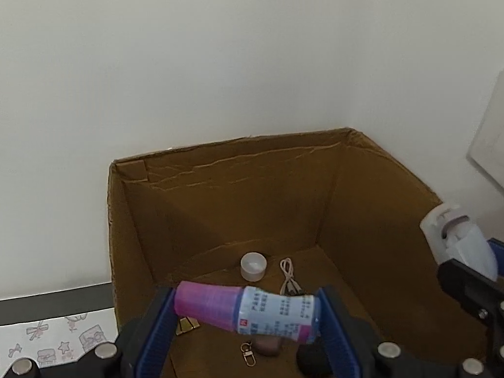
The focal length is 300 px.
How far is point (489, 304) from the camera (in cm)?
9.6
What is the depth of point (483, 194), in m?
0.20
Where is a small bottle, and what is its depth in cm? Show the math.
Position in the image: (244, 310)
Endpoints: (243, 334), (250, 286)
Span in the image = sqrt((250 - 243)**2 + (334 - 286)**2) = 49 px
True span ~ 1.8 cm
Depth = focal length * true span / span in the image = 300 * 1.8 / 49 = 11.0 cm
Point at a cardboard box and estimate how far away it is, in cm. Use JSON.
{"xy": [326, 200], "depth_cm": 41.0}
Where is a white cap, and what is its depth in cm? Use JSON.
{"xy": [252, 262], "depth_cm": 41.0}
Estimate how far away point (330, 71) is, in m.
0.30
